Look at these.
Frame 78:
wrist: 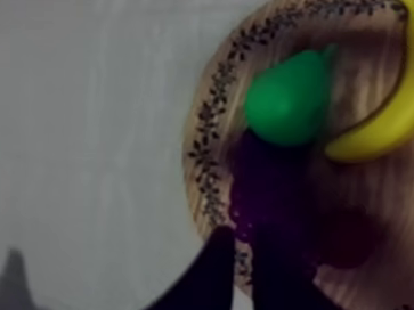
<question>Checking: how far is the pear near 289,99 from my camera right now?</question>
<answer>Roughly 33 centimetres</answer>
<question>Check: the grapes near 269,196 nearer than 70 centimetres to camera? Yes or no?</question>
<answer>Yes</answer>
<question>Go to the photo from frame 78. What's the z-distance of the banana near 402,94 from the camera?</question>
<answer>Roughly 31 centimetres</answer>
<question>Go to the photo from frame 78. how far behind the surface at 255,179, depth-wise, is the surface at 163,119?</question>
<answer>Roughly 9 centimetres</answer>
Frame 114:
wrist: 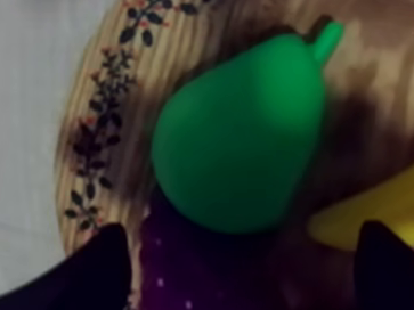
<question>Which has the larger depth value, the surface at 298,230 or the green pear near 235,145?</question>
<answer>The surface at 298,230</answer>
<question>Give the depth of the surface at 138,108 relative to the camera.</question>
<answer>Roughly 20 centimetres</answer>
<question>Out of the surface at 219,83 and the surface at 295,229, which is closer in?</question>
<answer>The surface at 219,83</answer>
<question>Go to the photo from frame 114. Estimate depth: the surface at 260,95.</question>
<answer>Roughly 15 centimetres</answer>
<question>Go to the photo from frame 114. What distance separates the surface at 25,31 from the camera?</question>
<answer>Roughly 22 centimetres</answer>
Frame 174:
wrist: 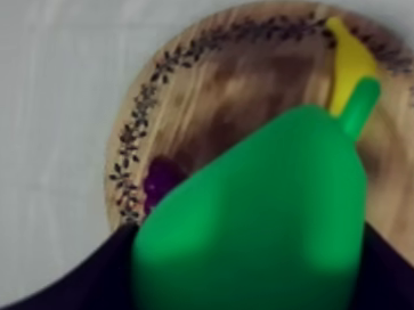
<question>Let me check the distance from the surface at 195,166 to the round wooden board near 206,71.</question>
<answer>Roughly 8 centimetres</answer>
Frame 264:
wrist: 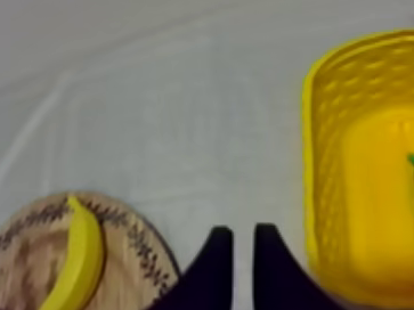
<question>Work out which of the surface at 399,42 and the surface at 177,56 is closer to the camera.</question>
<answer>The surface at 399,42</answer>
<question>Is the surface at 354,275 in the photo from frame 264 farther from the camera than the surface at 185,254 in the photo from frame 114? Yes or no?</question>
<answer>Yes</answer>
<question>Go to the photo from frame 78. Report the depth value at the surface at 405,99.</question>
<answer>Roughly 30 centimetres</answer>
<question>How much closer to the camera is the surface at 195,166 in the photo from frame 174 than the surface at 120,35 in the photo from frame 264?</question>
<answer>21 centimetres</answer>
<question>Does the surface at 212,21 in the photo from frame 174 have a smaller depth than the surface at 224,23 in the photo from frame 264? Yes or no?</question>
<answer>Yes</answer>
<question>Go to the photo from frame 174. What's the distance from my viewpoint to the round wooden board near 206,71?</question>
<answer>Roughly 37 centimetres</answer>
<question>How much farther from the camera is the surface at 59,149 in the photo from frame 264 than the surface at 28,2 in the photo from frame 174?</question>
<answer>12 centimetres</answer>
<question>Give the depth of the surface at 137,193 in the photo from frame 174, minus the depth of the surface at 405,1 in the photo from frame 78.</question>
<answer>8 centimetres</answer>
